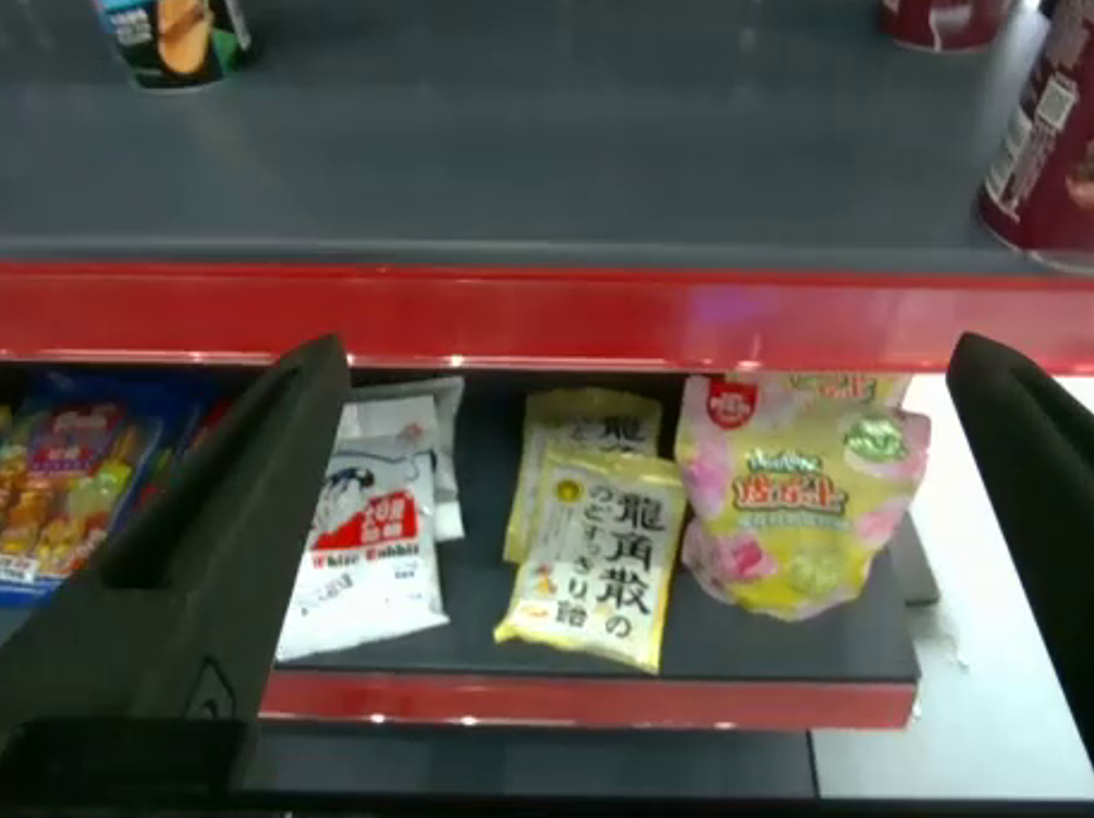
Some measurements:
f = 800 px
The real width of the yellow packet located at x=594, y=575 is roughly 4.6 inches.
